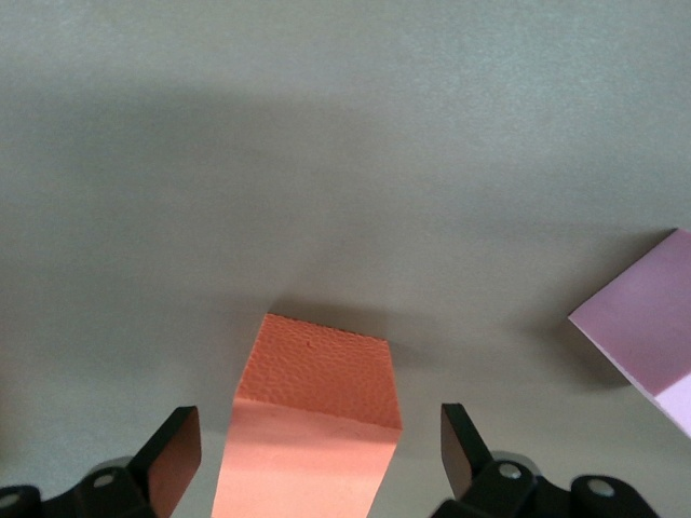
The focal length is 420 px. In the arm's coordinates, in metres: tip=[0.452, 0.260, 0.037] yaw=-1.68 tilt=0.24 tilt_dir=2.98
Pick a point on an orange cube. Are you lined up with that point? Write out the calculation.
Orange cube: at (311, 421)
Going straight down, the gripper lands at: (320, 412)
Gap right in the image ≈ -0.002 m
Gap up in the image ≈ 0.010 m (measured parallel to the ground, though from here the point appears below the landing spot)
Image right, in the arm's axes = (cos(yaw), sin(yaw)) = (cos(-1.68), sin(-1.68)) = (-0.109, -0.994)
Image up, in the arm's axes = (-sin(yaw), cos(yaw)) = (0.994, -0.109)
Move = gap right × image right + gap up × image up = -0.002 × (-0.109, -0.994) + 0.010 × (0.994, -0.109) = (0.010, 0.001) m
Target = tip + move = (0.452, 0.260) + (0.010, 0.001) = (0.462, 0.261) m
Length of the move = √(0.010² + 0.001²) = 0.010 m
Lined up (within 0.02 m)? 0.010 < 0.02, so yes
